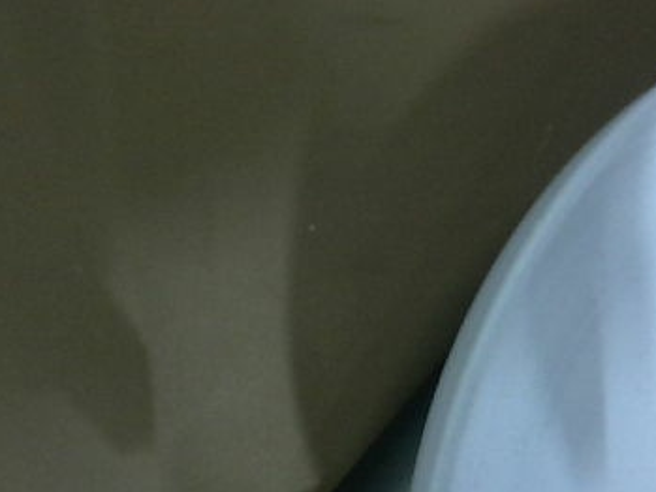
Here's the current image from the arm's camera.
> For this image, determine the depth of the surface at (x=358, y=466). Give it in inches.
about 7.6 in
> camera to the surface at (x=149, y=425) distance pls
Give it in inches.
about 7.0 in
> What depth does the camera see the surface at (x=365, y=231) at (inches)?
about 7.2 in
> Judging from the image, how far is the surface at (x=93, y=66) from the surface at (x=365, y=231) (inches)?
about 2.5 in
